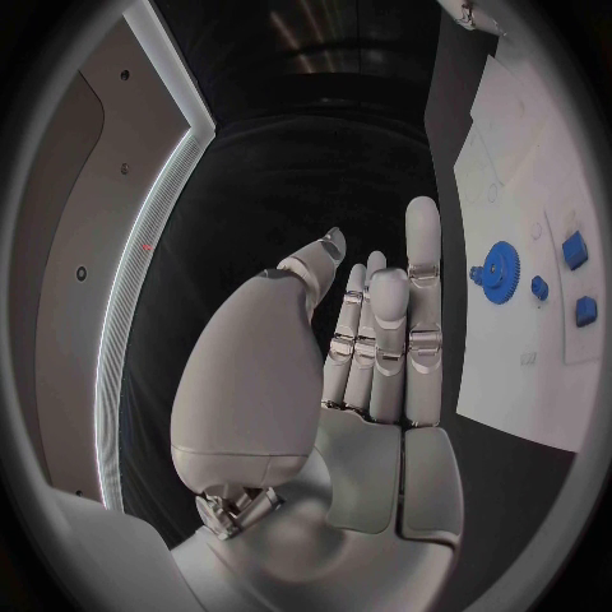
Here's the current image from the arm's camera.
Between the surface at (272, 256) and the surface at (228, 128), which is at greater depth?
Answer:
the surface at (228, 128)
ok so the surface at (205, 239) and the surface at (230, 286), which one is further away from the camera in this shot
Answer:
the surface at (205, 239)
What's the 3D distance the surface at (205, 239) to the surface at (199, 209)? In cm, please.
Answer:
approx. 24.9 centimeters
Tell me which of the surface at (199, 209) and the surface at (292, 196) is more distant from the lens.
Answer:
the surface at (199, 209)
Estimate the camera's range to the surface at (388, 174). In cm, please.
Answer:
approx. 60.7 centimeters
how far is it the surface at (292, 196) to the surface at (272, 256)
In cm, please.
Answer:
approx. 24.2 centimeters
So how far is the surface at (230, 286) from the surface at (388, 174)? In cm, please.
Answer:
approx. 77.0 centimeters
